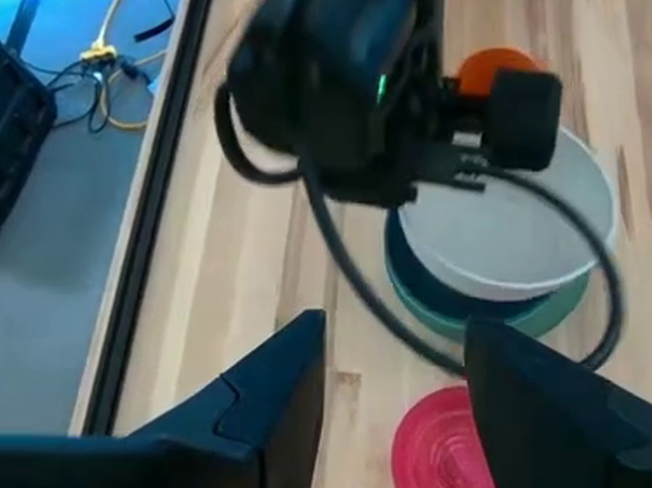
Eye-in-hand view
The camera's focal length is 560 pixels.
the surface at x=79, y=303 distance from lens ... 1.48 m
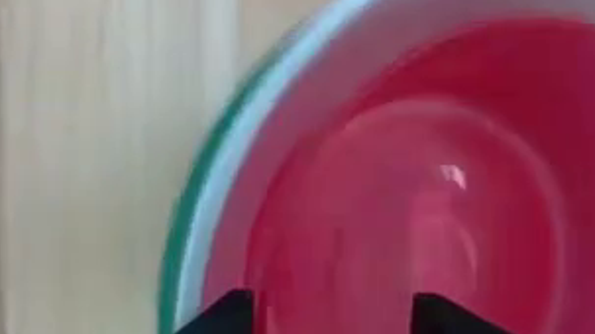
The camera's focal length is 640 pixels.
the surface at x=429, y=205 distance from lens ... 0.18 m
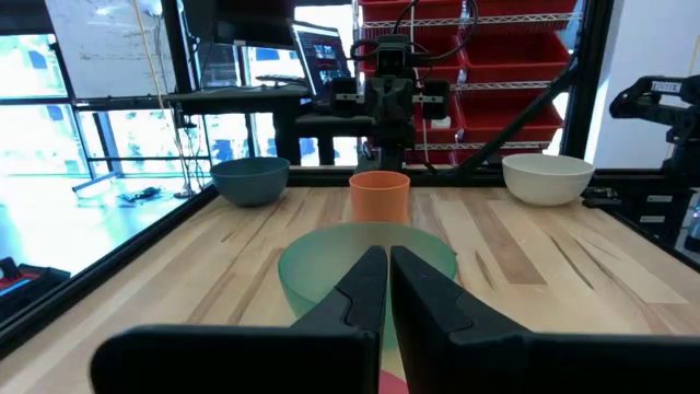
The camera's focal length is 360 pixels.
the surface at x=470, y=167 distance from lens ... 0.77 m
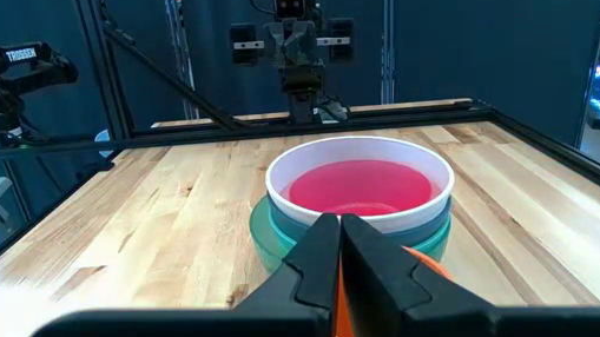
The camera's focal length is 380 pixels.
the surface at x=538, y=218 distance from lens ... 0.42 m
